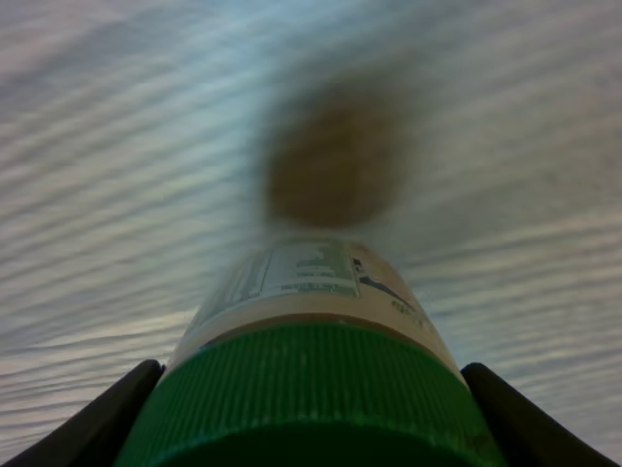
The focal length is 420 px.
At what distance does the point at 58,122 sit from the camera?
16.5cm

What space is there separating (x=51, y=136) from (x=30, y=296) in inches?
3.02

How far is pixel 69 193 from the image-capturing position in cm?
17.6

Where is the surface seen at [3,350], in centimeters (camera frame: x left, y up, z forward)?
(14.9, -5.7, 20.7)

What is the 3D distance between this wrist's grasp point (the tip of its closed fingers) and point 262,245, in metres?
0.094

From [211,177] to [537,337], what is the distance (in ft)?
0.541

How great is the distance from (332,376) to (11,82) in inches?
6.75

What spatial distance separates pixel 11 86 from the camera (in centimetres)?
16.1

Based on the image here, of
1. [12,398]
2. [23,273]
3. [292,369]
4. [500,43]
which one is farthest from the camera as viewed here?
[12,398]

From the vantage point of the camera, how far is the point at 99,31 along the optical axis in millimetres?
153

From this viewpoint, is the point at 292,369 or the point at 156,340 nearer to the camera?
the point at 292,369

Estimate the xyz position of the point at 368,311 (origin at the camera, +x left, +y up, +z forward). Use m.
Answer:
(-0.011, -0.014, 0.076)

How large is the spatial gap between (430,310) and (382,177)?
6.8cm

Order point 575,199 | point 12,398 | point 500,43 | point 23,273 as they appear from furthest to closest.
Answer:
point 12,398 → point 23,273 → point 575,199 → point 500,43

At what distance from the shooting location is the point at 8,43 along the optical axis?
15.5 centimetres

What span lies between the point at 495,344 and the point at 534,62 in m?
0.124

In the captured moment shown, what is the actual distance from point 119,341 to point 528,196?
0.195 m

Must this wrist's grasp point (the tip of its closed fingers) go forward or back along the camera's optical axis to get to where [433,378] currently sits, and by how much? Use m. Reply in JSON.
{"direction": "back", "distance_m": 0.028}

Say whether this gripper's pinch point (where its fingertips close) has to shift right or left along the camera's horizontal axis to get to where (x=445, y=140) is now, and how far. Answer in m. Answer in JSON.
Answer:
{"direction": "right", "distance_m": 0.049}

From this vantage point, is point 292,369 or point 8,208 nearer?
point 292,369

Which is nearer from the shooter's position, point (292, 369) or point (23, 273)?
point (292, 369)

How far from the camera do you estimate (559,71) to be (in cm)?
15.1

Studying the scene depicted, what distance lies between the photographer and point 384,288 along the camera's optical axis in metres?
0.089

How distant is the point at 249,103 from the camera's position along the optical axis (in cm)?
16.0

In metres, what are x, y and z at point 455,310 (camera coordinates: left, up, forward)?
(-0.066, -0.035, 0.190)

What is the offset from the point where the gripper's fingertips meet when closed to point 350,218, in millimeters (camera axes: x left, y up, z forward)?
(-14, 41, 80)

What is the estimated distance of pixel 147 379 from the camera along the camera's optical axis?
0.078 metres
